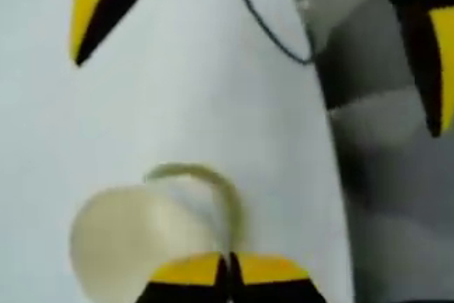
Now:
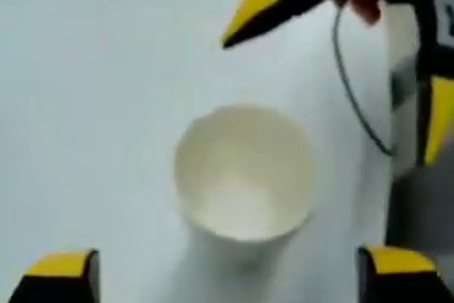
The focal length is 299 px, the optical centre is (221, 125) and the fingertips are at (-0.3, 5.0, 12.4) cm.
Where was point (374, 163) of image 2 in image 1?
[299, 84]
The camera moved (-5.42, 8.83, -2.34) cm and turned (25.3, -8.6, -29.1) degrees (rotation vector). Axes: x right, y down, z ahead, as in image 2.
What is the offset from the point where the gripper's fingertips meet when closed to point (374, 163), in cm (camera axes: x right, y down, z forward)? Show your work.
Match in image 1: (299, 84)
Lens distortion: large, but it has little effect on this depth
With the camera's turn undone = (299, 84) rotated by (-25.3, 8.6, 29.1) degrees = (331, 278)
Parallax in y = 278 - 163 = 115 px
Pixels from centre = 278 - 125 = 153 px
Depth = (focal length * move down - pixels from centre * move ahead) / parallax = (299 * 8.83 - 153 * (-2.34)) / 115 = (2640.17 - (-358.02)) / 115 = 2998.19 / 115 = 26.1 cm
Right of the camera ≈ 14.8 cm
Down from the camera ≈ 3.7 cm
From the fingertips = (right, down, depth) - fingertips = (14.8, 3.7, 26.1) - (-0.3, 5.0, 12.4) = (15.1, -1.3, 13.7) cm
Would the fingertips close on that exact spot? no
